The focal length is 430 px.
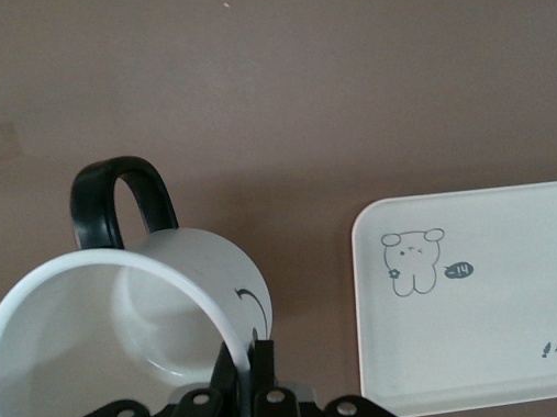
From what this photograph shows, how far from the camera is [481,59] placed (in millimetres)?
368

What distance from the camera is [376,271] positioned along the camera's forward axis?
0.39m

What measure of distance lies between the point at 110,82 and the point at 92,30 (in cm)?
4.3

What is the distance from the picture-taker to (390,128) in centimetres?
37.2

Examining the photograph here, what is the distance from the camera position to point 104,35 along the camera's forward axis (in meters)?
0.34

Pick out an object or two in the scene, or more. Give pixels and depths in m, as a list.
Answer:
- white cup [119,310]: 0.201 m
- tray [514,310]: 0.413 m

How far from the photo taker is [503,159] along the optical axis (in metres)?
0.39

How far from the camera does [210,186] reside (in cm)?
36.8

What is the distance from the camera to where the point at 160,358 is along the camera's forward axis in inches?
8.49

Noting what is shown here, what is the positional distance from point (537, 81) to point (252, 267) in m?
0.33

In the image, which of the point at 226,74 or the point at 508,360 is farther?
the point at 508,360

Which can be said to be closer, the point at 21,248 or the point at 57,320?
the point at 57,320

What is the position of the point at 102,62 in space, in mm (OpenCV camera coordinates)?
(-143, -119, 342)

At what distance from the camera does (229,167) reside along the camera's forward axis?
0.37 metres

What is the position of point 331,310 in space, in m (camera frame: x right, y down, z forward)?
(0.049, 0.094, 0.397)

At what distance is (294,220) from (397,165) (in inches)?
4.05

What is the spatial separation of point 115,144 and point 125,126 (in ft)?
0.06

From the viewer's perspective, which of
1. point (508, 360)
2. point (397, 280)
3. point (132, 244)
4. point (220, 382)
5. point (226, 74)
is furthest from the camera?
point (508, 360)
